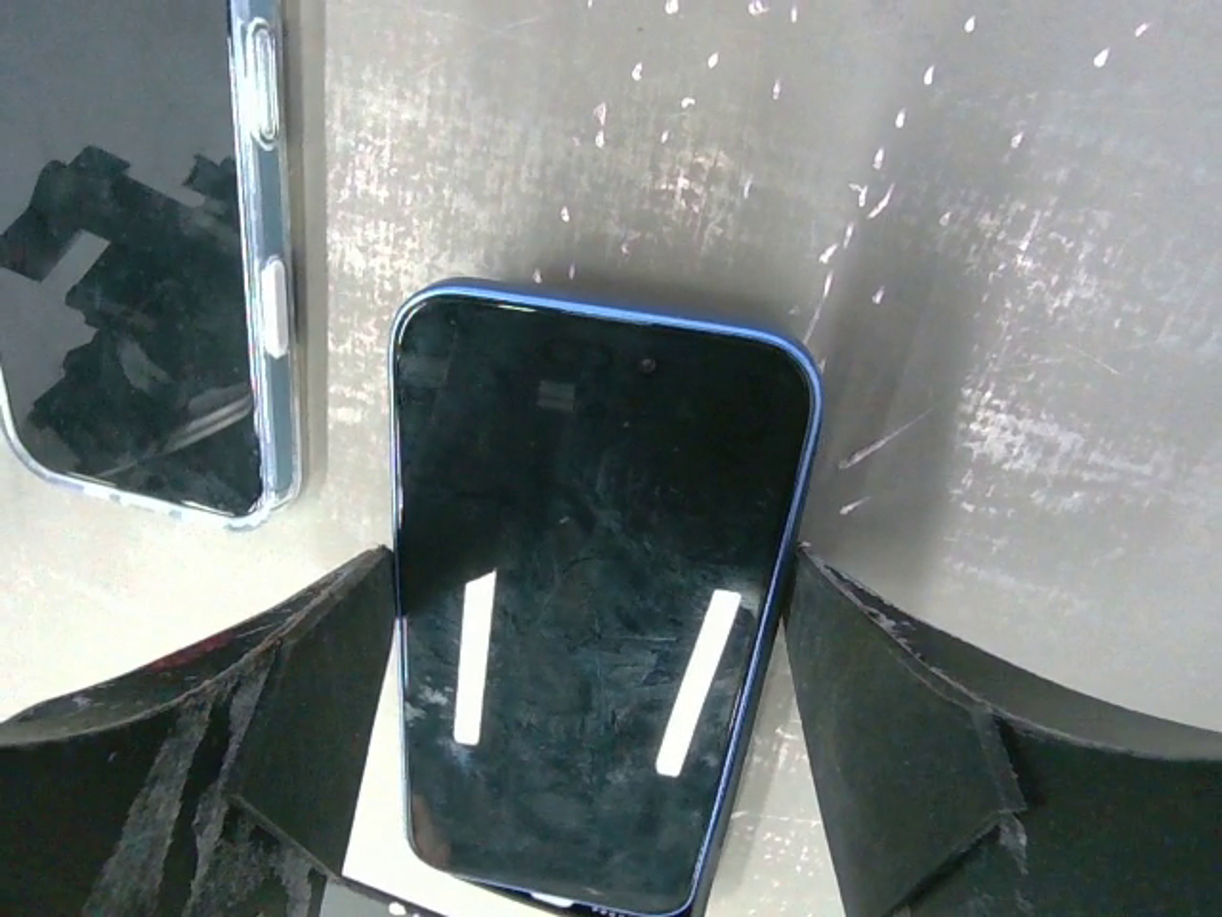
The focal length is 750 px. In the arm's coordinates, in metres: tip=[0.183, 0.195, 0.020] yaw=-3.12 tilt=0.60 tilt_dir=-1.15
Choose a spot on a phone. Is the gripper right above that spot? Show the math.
Phone: at (604, 463)
Going straight down, the gripper lands at: (592, 566)
Offset right in the picture: about 0.006 m
Offset up in the picture: about 0.026 m
Picture right, in the arm's axes = (cos(yaw), sin(yaw)) = (cos(-3.12), sin(-3.12)) = (-1.000, -0.022)
Picture up, in the arm's axes = (-sin(yaw), cos(yaw)) = (0.022, -1.000)
Move = offset right * picture right + offset up * picture up = 0.006 * (-1.000, -0.022) + 0.026 * (0.022, -1.000) = (-0.005, -0.026) m
New position = tip + move = (0.183, 0.195) + (-0.005, -0.026) = (0.178, 0.169) m
Distance to move = sqrt((-0.005)^2 + (-0.026)^2) = 0.026 m
Lined up (within 0.02 m)? 0.026 >= 0.02, so no
